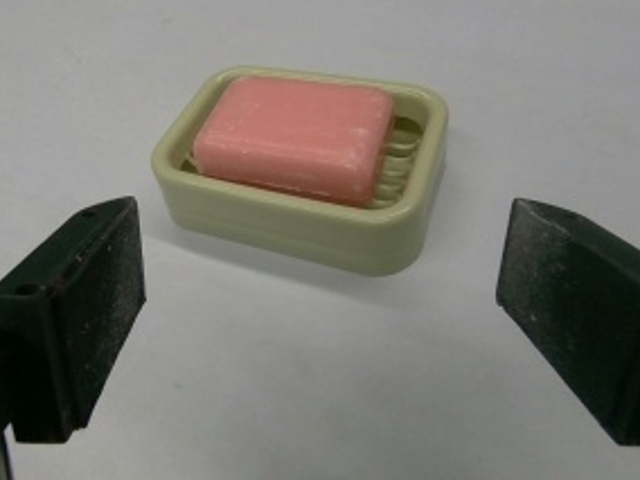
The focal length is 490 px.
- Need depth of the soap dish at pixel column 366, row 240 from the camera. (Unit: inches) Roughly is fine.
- Around 7 inches.
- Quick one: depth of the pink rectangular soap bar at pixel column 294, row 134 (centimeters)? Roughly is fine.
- Its depth is about 20 centimeters.
